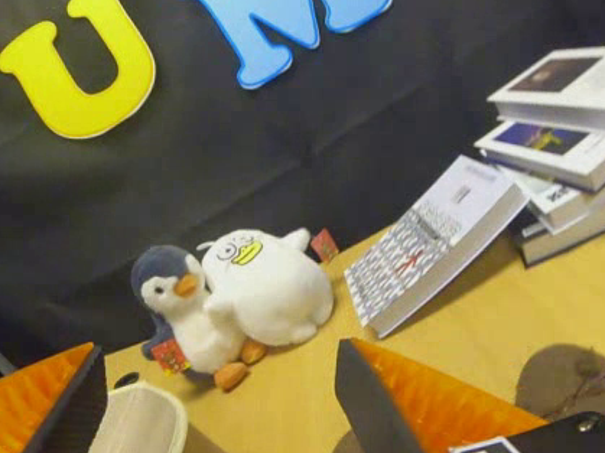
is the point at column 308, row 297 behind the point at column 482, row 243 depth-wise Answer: yes
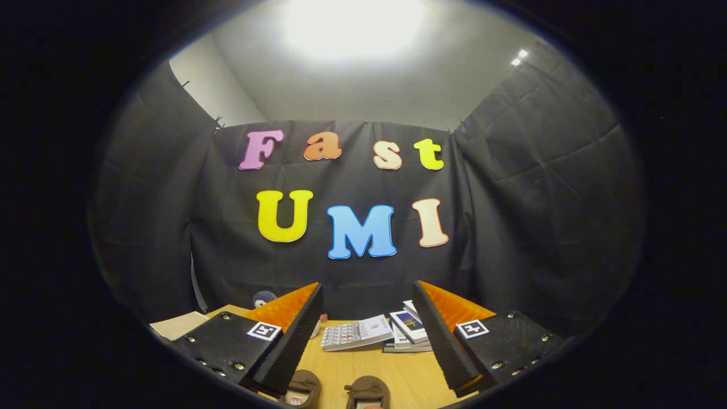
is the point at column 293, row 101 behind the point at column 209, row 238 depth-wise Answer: yes
